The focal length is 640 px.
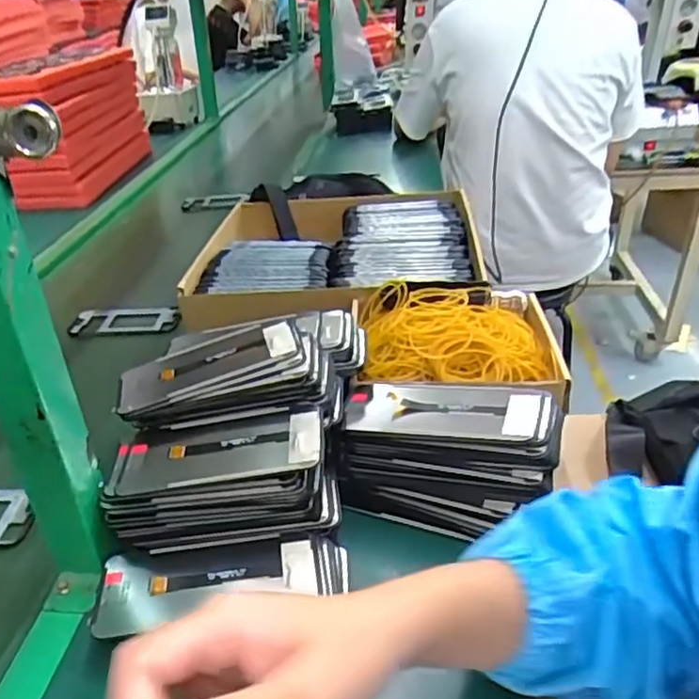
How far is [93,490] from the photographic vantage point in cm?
46.3

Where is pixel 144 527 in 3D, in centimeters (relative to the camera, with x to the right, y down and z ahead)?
(-15.5, 13.5, 46.1)

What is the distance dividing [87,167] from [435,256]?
1035 millimetres

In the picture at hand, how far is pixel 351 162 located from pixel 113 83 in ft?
2.113

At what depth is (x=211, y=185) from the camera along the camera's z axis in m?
2.179

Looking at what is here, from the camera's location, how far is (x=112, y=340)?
0.887 m

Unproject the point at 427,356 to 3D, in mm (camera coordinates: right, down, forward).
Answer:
(68, 8, 600)

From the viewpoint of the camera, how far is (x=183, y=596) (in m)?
0.428

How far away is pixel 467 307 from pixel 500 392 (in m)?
0.137

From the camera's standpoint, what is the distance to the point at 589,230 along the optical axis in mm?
1634

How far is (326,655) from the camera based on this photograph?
10.19 inches

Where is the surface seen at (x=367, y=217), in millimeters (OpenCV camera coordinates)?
(22, -190, 984)

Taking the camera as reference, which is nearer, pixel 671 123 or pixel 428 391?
pixel 428 391

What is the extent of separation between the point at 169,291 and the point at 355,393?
0.994 meters

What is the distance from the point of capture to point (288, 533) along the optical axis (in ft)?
1.535

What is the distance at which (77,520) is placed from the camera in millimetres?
453

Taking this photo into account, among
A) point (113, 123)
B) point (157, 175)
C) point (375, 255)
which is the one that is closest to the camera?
point (375, 255)

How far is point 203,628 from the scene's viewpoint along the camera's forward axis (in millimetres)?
260

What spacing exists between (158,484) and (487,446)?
246mm

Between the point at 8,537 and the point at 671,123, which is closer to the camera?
the point at 8,537

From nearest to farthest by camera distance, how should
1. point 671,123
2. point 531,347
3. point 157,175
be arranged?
point 531,347 < point 157,175 < point 671,123

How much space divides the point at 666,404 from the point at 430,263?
301mm

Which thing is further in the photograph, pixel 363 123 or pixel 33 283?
pixel 363 123
